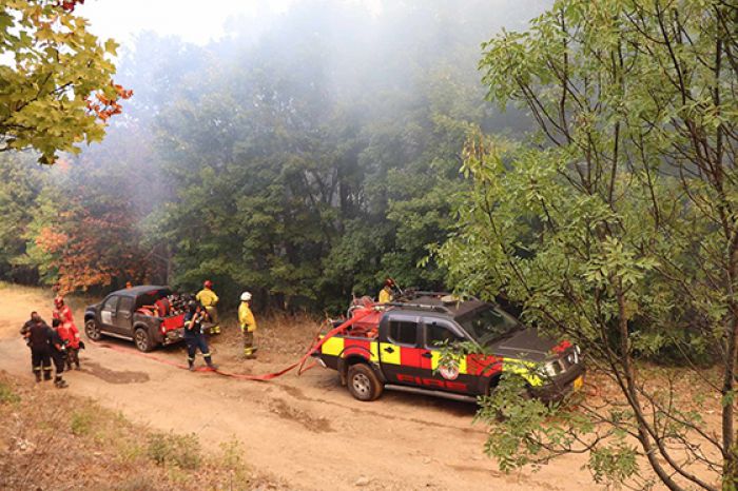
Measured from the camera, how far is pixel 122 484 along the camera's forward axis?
4.87m

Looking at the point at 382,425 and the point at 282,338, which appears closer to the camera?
the point at 382,425

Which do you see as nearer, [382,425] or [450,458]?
[450,458]

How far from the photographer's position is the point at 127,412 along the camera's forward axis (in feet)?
29.0

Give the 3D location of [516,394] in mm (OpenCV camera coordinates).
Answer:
(962, 976, 3211)

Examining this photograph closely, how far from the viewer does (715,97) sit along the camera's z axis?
8.97 ft

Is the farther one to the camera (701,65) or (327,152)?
(327,152)

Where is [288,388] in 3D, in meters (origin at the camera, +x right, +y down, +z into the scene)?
(-1.66, 2.94, 10.12)

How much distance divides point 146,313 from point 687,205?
12.7 meters

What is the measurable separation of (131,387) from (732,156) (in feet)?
35.6

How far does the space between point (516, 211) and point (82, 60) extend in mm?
3223

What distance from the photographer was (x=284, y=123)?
15.3 m

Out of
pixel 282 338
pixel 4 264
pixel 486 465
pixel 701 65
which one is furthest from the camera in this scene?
pixel 4 264

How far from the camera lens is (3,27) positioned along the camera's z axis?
10.3ft

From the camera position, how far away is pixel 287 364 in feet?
39.0

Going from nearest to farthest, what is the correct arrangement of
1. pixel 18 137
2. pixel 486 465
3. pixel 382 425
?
pixel 18 137, pixel 486 465, pixel 382 425

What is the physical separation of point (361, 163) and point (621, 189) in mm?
10933

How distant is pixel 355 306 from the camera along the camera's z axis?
1084 centimetres

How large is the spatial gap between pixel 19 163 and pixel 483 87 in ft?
81.8

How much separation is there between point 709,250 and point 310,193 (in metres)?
13.7

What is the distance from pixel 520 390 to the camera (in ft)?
11.0

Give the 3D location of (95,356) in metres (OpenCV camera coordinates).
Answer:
(-7.01, 2.85, 12.59)

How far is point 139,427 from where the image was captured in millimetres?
7883
